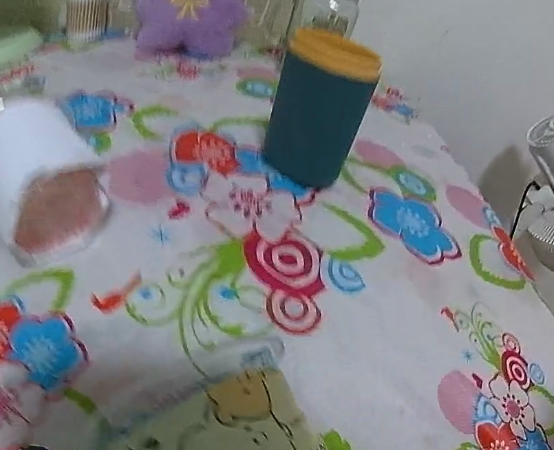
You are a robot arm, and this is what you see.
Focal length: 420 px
> Estimate the camera's range to the surface at [246, 257]. No need to be exact. Tell me briefly.
Close to 243 mm.
> Next: the surface at [355, 39] or the surface at [98, 437], which is closer to the camera? Tell me briefly.
The surface at [98, 437].
> depth from camera for the surface at [467, 409]
No need to be exact. Tell me briefly.
About 200 mm from the camera.
> Which object lies further away from the lens, the surface at [3, 61] or the surface at [474, 340]? Tell me briefly.
The surface at [3, 61], by depth.
